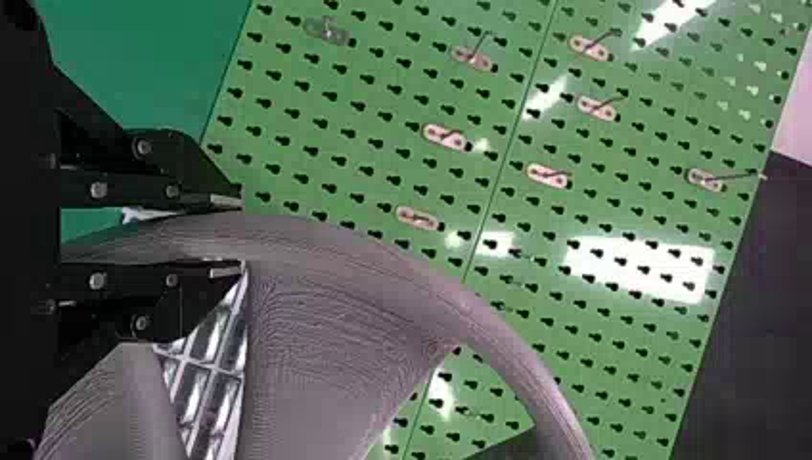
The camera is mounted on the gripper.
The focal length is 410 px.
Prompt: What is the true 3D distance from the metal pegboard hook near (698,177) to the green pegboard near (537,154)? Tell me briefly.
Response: 313 millimeters

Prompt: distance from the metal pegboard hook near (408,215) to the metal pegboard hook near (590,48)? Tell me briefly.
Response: Roughly 447 millimeters.

